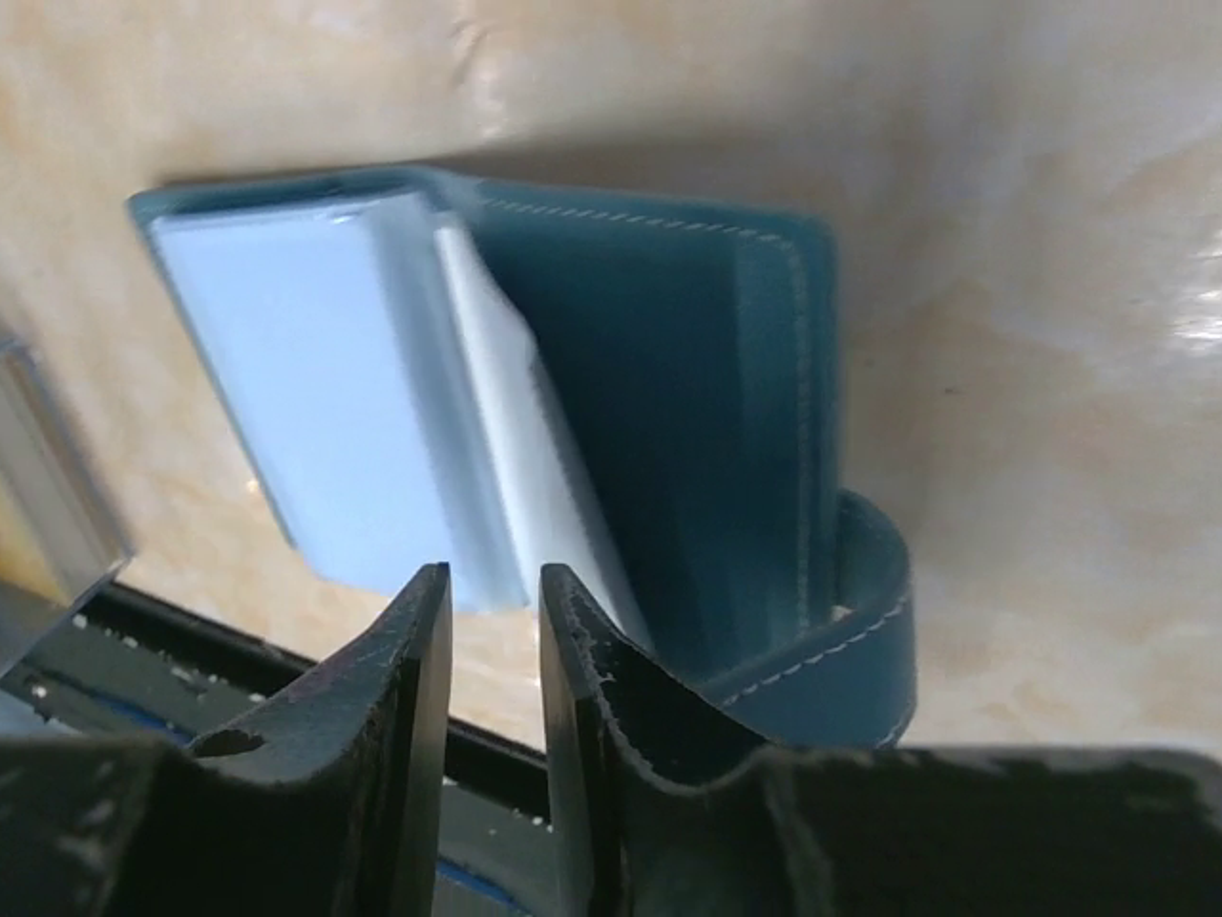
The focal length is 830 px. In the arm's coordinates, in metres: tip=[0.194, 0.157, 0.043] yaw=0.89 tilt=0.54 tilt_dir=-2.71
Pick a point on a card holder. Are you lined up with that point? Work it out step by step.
Card holder: at (667, 295)
Where the gripper would land: (534, 528)
Gap right in the image: about 0.018 m
Gap up in the image: about 0.048 m
Image right, in the arm's axes = (cos(yaw), sin(yaw)) = (cos(0.89), sin(0.89)) = (0.629, 0.777)
Image up, in the arm's axes = (-sin(yaw), cos(yaw)) = (-0.777, 0.629)
Move = gap right * image right + gap up * image up = 0.018 * (0.629, 0.777) + 0.048 * (-0.777, 0.629) = (-0.026, 0.044) m
Goal = tip + move = (0.194, 0.157) + (-0.026, 0.044) = (0.168, 0.201) m
Length of the move = sqrt((-0.026)^2 + 0.044^2) = 0.051 m
Lined up (within 0.02 m)? 0.051 >= 0.02, so no
